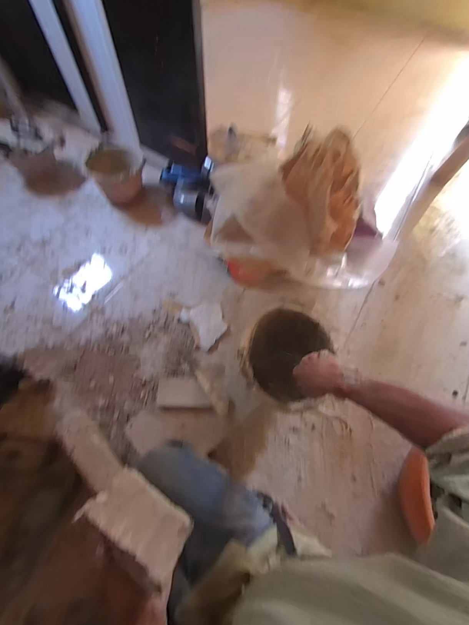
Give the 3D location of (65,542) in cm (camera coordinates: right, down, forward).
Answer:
(-42.4, 57.7, 67.1)

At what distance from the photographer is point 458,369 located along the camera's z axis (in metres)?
0.925

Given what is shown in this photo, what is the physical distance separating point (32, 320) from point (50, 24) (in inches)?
46.64

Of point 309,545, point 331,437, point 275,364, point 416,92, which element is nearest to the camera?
point 309,545

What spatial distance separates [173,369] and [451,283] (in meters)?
1.127

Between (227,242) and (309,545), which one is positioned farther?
(227,242)

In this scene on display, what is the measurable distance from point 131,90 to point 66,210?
57.8 cm

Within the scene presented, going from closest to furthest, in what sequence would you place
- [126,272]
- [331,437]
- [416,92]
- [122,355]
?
[331,437] → [122,355] → [126,272] → [416,92]

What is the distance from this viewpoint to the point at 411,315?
0.998 metres

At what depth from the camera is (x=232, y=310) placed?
37.99 inches

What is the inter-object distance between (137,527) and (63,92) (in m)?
2.133

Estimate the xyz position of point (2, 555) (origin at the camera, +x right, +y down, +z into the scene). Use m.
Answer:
(-0.569, 0.596, 0.655)

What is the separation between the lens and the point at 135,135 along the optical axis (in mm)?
1272

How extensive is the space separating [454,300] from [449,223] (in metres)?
0.415

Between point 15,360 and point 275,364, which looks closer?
point 275,364

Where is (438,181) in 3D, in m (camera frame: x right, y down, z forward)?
(0.957, -0.617, 1.257)

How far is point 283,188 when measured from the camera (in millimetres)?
832

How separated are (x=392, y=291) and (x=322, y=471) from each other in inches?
27.57

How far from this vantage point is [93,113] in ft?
4.237

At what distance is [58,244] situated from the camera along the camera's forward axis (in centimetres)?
108.2

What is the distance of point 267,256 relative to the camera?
92.2cm

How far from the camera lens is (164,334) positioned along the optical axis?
3.020 feet

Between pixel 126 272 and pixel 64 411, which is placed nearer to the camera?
pixel 64 411
